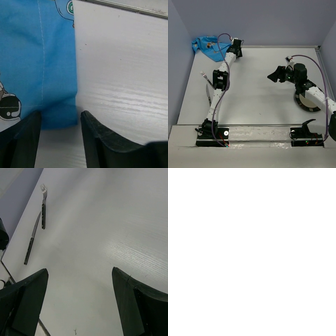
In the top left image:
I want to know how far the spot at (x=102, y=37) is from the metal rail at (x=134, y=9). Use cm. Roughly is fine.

4 centimetres.

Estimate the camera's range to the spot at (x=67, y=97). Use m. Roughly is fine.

0.15 metres.

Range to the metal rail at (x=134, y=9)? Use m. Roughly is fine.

0.16 metres.

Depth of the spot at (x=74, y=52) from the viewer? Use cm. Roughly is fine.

15 centimetres.

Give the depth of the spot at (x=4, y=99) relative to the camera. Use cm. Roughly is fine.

14 centimetres.

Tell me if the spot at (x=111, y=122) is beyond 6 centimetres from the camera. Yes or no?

Yes.

